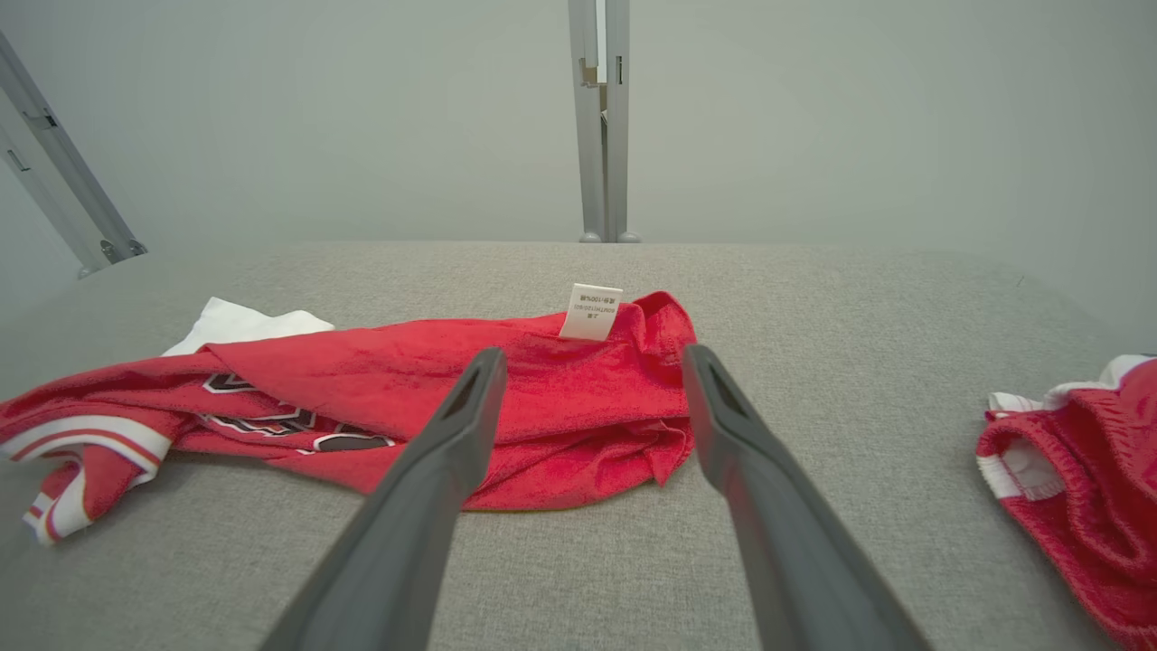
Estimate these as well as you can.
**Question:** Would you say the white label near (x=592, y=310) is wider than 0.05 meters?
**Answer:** No.

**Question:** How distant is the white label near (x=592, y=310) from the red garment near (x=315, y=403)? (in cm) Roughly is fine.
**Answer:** A string stretched from the red garment near (x=315, y=403) to the white label near (x=592, y=310) would measure 15 centimeters.

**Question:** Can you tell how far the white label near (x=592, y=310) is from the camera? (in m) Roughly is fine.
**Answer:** From where the picture was taken, the white label near (x=592, y=310) is about 0.22 meters away.

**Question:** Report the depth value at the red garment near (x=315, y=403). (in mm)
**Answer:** From the lens, the red garment near (x=315, y=403) is about 232 millimeters away.

